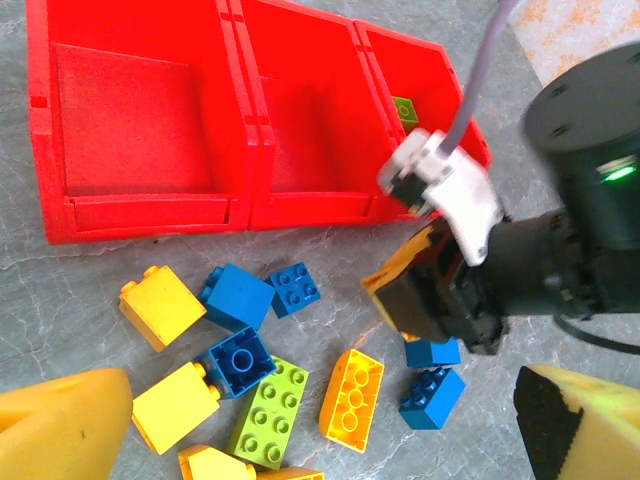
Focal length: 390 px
The 3D distance between the bins at <249, 205> and the green brick at <269, 409> comes to one hundred thirty-five millimetres.
The distance separating the spot at <311, 446> and the blue brick at <237, 297> is roughly one hundred nineteen millimetres.
The straight-line distance between the orange brick at <352, 384> and the spot at <290, 42> is two hundred ninety-two millimetres.
Checking the spot at <183, 319> against the bins at <249, 205>, the one with less depth is the spot at <183, 319>.
Relative to the camera, the spot at <311, 446> sits at a depth of two hundred seventy-five millimetres.
As the crow flies, the spot at <183, 319> to the spot at <319, 75> is two hundred seventy-three millimetres.
